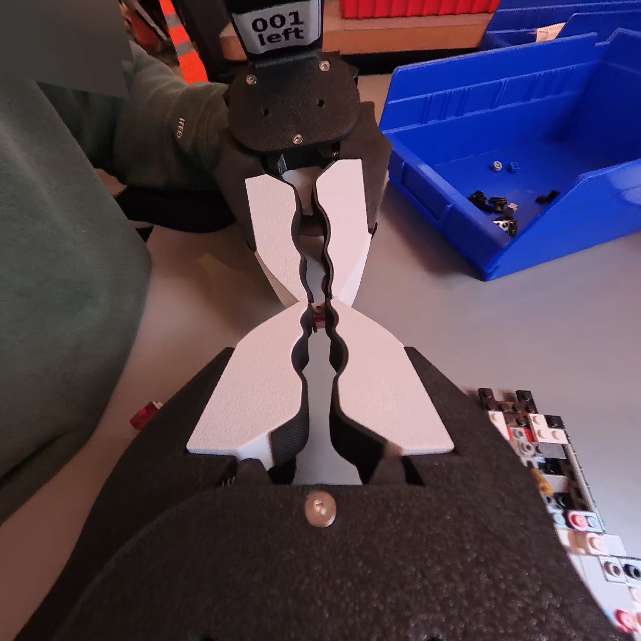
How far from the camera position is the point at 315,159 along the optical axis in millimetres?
159

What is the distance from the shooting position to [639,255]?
0.821ft

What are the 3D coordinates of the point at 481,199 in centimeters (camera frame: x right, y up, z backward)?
(17.4, 13.1, -29.1)

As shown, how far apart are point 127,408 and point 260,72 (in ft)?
0.743

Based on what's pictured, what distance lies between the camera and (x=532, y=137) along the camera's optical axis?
1.190 ft

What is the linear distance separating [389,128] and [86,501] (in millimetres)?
407

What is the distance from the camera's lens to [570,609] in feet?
0.136

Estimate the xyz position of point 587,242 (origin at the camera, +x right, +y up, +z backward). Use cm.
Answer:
(23.8, 6.9, -23.9)

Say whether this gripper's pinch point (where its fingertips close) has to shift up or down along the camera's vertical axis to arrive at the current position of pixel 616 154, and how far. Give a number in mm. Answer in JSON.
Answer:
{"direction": "up", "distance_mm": 193}

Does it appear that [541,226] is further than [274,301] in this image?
No

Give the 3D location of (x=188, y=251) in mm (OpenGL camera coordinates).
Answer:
(-137, 72, -278)

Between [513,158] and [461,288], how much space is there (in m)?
0.246

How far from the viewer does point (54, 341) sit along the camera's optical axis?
17.2 cm

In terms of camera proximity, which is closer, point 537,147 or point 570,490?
point 570,490

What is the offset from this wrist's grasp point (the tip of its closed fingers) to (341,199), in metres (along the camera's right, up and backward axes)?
(0.012, 0.057, -0.002)

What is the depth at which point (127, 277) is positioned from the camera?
0.760 ft

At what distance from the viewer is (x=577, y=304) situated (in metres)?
0.223

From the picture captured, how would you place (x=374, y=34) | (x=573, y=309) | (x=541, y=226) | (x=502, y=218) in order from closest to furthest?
1. (x=541, y=226)
2. (x=573, y=309)
3. (x=502, y=218)
4. (x=374, y=34)

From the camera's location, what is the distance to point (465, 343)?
0.207 meters

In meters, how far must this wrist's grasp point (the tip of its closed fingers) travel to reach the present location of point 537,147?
0.426

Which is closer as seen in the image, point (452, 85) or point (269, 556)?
point (269, 556)

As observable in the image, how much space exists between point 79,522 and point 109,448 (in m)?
0.039

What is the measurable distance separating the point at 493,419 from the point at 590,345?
11.2cm

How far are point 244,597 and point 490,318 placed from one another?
0.237m

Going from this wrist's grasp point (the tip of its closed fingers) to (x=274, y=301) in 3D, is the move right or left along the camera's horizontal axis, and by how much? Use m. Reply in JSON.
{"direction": "left", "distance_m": 0.040}

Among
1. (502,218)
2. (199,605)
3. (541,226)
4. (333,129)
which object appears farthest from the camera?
(502,218)

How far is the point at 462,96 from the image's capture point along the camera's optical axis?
293mm
